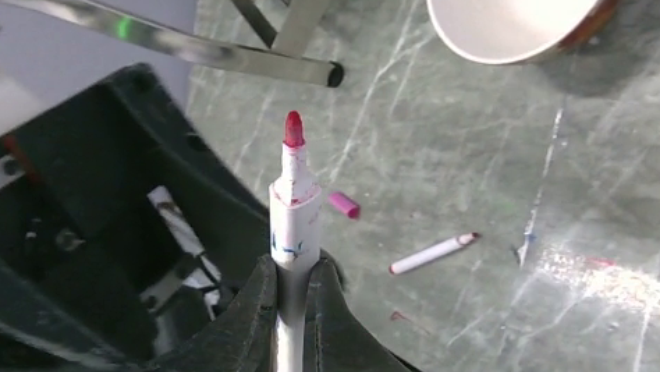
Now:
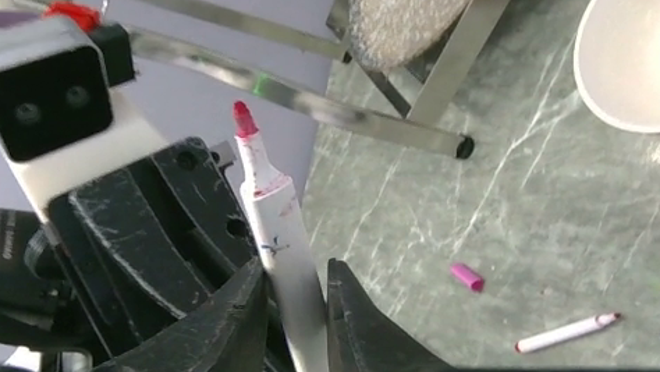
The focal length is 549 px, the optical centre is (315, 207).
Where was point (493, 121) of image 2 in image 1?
[360, 47]
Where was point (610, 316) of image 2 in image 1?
[469, 236]
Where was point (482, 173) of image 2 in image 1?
[353, 101]
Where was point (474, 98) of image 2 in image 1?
[341, 22]
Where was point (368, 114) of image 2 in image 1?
[234, 49]
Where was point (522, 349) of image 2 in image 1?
[396, 270]
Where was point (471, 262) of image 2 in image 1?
[347, 190]
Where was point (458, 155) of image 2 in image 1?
[329, 84]
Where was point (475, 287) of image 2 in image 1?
[352, 214]
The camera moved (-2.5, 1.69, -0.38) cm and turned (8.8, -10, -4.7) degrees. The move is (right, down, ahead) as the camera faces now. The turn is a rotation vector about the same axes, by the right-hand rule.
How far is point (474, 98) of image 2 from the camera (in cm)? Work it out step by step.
Same point in image 1: (341, 22)
Lens distortion: small
Corrected for the turn = (341, 22) rotated by (-8.8, 10, 4.7) degrees = (448, 115)
Disparity in x = 448 - 474 = -26 px
Pixels from centre = 448 - 315 = 133 px
Depth = (focal length * move right - pixels from centre * move ahead) / disparity = (549 * (-2.5) - 133 * (-0.38)) / (-26) = (-1372.5 - (-50.54)) / (-26) = -1321.96 / (-26) = 50.8 cm
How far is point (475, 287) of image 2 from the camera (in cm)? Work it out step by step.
Same point in image 1: (352, 214)
Lens distortion: small
Corrected for the turn = (352, 214) rotated by (-8.8, 10, 4.7) degrees = (447, 308)
Disparity in x = 447 - 475 = -28 px
Pixels from centre = 447 - 315 = 132 px
Depth = (focal length * move right - pixels from centre * move ahead) / disparity = (549 * (-2.5) - 132 * (-0.38)) / (-28) = (-1372.5 - (-50.16)) / (-28) = -1322.34 / (-28) = 47.2 cm
